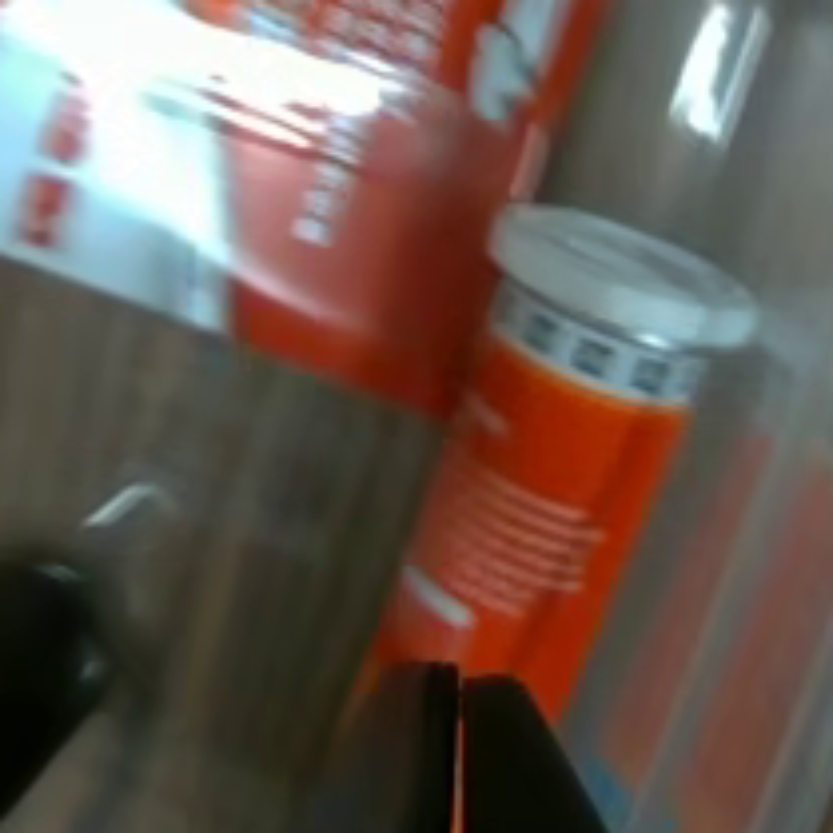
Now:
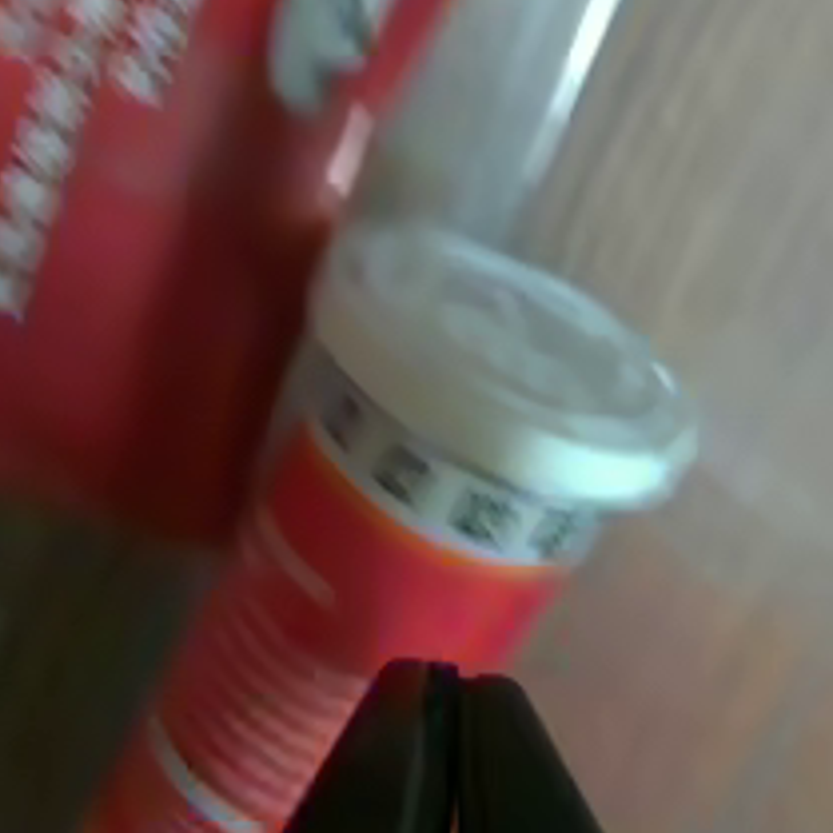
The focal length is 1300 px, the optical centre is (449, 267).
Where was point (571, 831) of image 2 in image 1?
on the gripper
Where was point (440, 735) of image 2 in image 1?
on the gripper
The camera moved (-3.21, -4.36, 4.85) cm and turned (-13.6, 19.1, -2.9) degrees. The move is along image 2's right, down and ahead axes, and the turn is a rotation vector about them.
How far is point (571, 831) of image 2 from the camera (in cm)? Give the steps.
Same point in image 1: it moves with the camera, so can't triangulate
Depth by eye ≈ 6.8 cm
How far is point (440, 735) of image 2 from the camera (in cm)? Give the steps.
Same point in image 1: it moves with the camera, so can't triangulate
Depth by eye ≈ 8.4 cm
